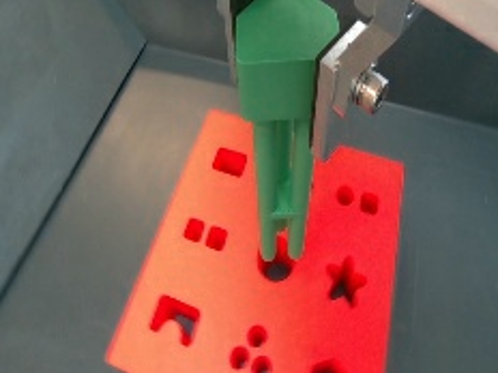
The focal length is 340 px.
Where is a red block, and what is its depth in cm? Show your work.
Location: (284, 350)
Edge pixels: (150, 251), (390, 318)
Span in the image = √((390 − 150)² + (318 − 251)²) = 249 px
Physical span ≈ 23.0 cm
Depth = focal length × physical span ÷ span in the image = 340 × 23.0 ÷ 249 = 31.4 cm
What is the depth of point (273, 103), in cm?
13.7
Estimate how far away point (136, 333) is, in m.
0.30
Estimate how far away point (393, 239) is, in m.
0.32
